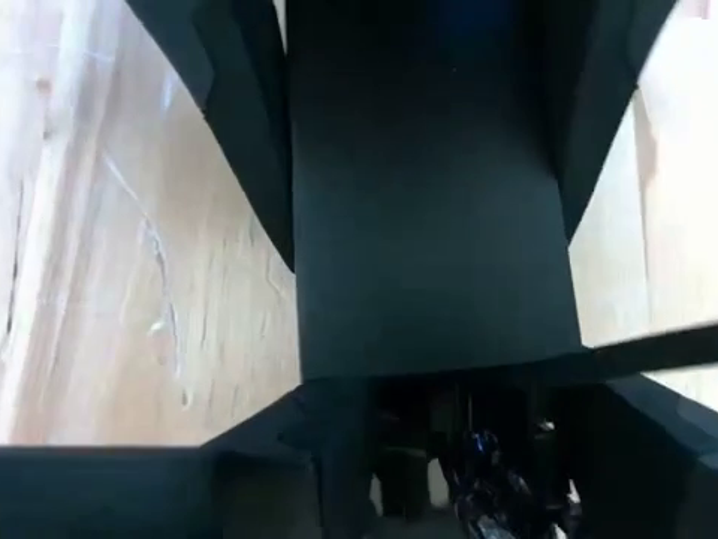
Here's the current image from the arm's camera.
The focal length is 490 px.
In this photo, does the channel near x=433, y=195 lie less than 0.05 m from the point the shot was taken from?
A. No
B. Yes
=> A. No
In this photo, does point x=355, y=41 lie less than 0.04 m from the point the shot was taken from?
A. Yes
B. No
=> B. No
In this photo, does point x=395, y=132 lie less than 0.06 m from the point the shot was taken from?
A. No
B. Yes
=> A. No
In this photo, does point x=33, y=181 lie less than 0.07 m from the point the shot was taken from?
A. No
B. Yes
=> A. No
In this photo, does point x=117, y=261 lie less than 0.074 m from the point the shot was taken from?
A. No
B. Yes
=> A. No
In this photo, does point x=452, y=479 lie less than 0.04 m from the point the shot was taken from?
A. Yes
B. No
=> B. No
